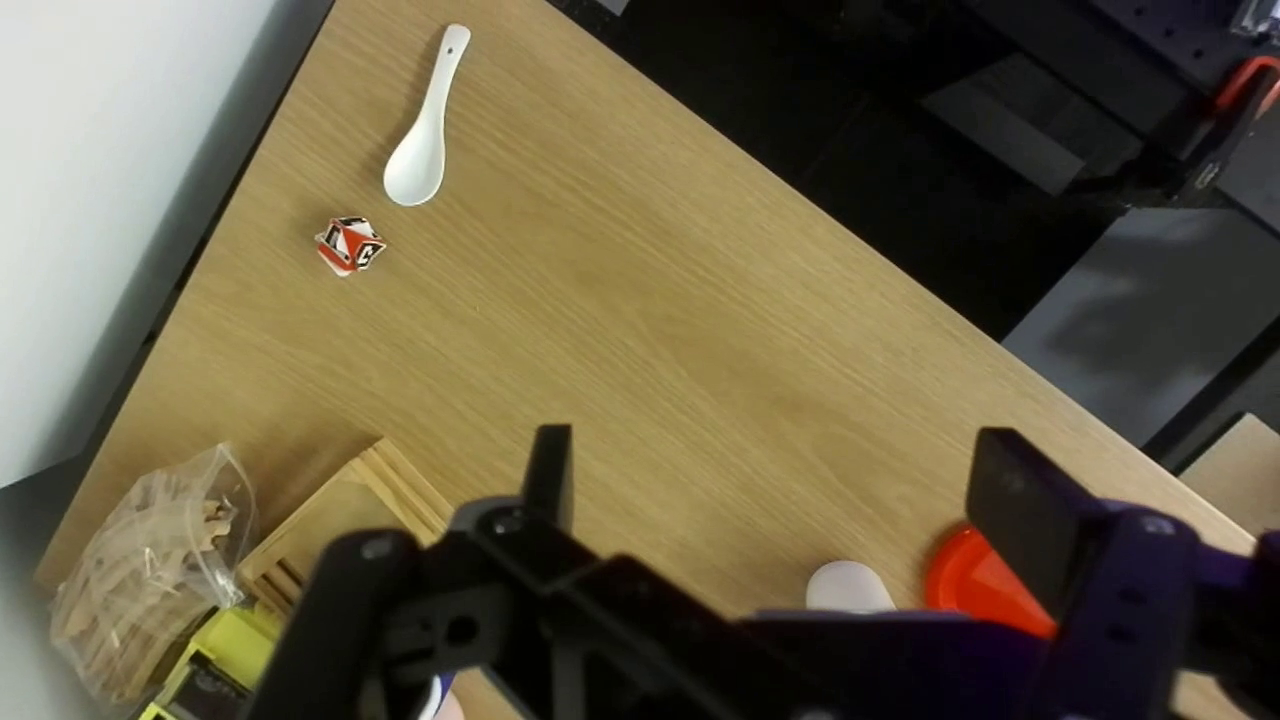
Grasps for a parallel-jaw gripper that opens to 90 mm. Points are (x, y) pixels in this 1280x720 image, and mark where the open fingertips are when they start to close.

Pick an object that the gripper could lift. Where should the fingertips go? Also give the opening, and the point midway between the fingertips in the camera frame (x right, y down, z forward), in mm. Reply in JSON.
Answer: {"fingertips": [[845, 552], [846, 608]], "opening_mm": 51, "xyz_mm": [172, 180, 610]}

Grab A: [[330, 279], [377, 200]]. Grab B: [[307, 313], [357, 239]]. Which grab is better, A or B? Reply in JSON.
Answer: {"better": "A", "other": "finger_hits_object"}

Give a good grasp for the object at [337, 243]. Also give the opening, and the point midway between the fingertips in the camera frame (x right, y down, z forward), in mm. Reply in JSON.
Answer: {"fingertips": [[350, 206], [365, 284]], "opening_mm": 64, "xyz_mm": [-230, -97, 601]}

